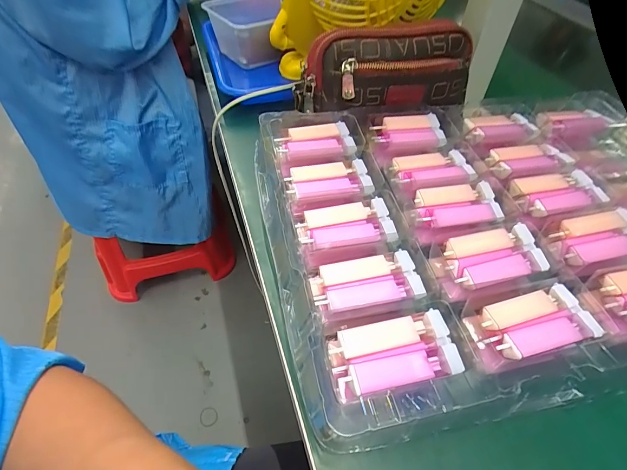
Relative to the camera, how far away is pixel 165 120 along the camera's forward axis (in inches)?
30.62

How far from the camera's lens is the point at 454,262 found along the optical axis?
26.8cm

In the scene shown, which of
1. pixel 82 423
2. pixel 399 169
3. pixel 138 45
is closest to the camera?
pixel 82 423

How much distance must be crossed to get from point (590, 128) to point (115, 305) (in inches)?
50.36

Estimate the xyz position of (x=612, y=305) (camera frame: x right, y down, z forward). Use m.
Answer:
(0.209, 0.049, 0.256)

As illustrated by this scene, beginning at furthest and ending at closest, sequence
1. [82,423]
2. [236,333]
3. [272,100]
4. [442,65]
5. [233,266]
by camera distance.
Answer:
[233,266], [236,333], [272,100], [442,65], [82,423]

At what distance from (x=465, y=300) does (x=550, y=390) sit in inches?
2.78

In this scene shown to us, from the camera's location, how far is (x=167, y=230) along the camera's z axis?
0.968 meters

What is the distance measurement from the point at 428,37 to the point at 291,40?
190mm

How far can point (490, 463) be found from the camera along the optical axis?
0.706 ft

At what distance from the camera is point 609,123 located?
0.405 meters

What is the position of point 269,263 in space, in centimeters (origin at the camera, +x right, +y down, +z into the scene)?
(-3.6, 2.3, 30.1)

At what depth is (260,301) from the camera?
3.712 ft

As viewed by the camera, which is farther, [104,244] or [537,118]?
[104,244]

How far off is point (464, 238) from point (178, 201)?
0.781 m

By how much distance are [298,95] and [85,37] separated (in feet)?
1.541

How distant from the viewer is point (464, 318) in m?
0.255

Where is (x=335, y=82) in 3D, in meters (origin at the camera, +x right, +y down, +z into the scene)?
(0.022, -0.151, 0.363)

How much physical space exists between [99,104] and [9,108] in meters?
0.185

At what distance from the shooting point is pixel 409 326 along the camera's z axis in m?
0.228

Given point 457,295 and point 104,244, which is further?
point 104,244

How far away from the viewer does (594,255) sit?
27.9cm

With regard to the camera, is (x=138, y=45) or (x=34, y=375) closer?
(x=34, y=375)
